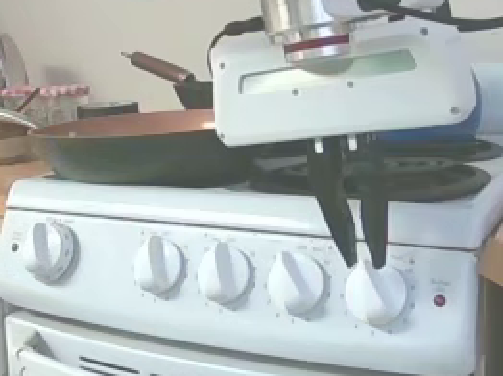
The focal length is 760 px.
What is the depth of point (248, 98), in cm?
58.0
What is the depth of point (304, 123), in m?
0.557
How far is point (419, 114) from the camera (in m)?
0.509
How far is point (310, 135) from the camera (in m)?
0.559
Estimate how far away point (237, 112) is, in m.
0.587
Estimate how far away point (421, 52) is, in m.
0.501
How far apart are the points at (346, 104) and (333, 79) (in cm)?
2.0
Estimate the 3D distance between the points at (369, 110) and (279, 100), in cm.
7.2
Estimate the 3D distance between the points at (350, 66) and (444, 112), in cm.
7.4
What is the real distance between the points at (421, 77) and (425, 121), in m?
0.030
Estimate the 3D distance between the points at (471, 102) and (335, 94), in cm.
9.4
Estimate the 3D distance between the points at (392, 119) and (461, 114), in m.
0.047
